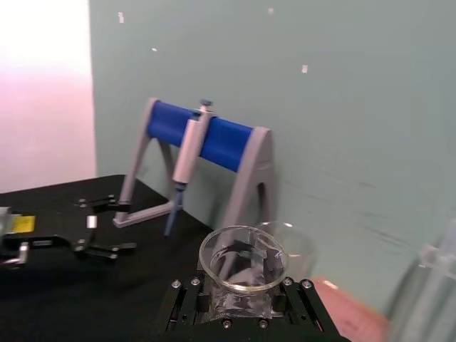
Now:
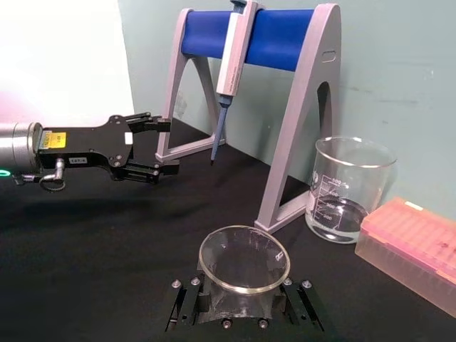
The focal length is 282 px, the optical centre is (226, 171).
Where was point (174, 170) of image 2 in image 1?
[130, 252]
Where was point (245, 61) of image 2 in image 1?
[200, 155]
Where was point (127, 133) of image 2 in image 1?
[91, 217]
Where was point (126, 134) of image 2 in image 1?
[90, 217]
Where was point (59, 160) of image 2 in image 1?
[24, 244]
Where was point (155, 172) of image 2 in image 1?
[113, 255]
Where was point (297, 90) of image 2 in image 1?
[238, 189]
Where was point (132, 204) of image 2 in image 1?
[87, 275]
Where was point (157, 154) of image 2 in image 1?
[115, 219]
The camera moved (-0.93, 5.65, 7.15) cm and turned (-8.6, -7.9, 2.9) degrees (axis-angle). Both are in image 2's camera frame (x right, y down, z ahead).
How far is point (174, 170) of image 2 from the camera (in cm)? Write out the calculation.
Match in image 1: (130, 252)
Lens distortion: small
With the camera's turn undone = (130, 252) rotated by (8.6, 7.9, -2.9) degrees = (177, 209)
Disparity in y = 209 - 170 = 39 px
Pixels from centre = 209 - 171 = 38 px
Depth = (focal length * move down - pixels from centre * move ahead) / disparity = (282 * 5.65 - 38 * 7.15) / 39 = (1593.3 - 271.7) / 39 = 1321.6 / 39 = 33.9 cm
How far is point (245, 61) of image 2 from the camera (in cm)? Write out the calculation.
Match in image 1: (200, 155)
Lens distortion: small
With the camera's turn undone = (200, 155) rotated by (8.6, 7.9, -2.9) degrees = (237, 112)
Disparity in y = 112 - 61 = 51 px
Pixels from centre = 112 - 171 = -59 px
Depth = (focal length * move down - pixels from centre * move ahead) / disparity = (282 * 5.65 - (-59) * 7.15) / 51 = (1593.3 - (-421.85)) / 51 = 2015.15 / 51 = 39.5 cm
